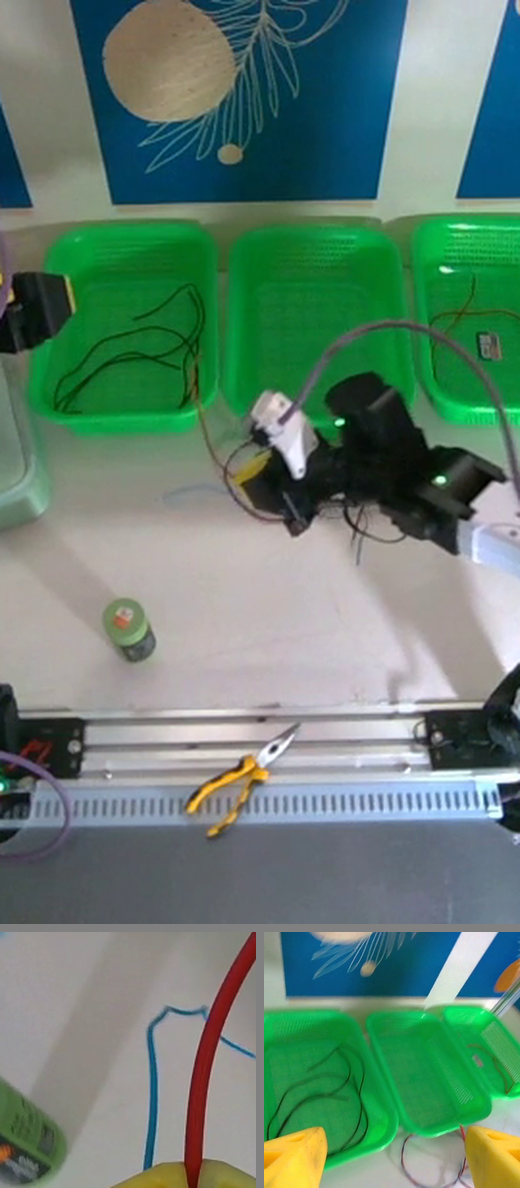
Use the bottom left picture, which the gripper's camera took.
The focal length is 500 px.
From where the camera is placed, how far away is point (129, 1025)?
15.05 inches

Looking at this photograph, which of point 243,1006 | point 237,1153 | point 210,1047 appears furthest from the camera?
point 243,1006

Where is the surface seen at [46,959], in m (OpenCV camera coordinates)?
(-0.069, -0.087, 0.438)

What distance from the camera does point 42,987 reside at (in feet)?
1.39

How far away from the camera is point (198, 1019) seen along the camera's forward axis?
1.202 ft

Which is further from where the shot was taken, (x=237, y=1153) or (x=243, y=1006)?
(x=243, y=1006)

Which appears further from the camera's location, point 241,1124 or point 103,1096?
point 103,1096

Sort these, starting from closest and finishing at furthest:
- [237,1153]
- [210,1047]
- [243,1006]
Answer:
[210,1047]
[237,1153]
[243,1006]

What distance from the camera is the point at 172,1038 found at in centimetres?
36.6

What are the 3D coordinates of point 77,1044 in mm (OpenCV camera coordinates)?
(-37, -13, 389)

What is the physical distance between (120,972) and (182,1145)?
155 millimetres

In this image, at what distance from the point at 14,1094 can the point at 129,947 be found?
0.586ft

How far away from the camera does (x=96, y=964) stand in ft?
1.38

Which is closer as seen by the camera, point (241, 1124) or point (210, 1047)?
point (210, 1047)

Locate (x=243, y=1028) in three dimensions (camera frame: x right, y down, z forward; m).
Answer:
(0.083, -0.022, 0.352)

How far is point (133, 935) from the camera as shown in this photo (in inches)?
16.64

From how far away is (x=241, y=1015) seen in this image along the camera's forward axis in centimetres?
35.7

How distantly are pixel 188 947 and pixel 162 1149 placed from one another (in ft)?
0.54

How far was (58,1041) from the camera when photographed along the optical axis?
0.40 meters

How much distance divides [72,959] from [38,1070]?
0.10m

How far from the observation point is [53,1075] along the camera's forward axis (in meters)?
0.38

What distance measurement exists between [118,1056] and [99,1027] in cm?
3.2
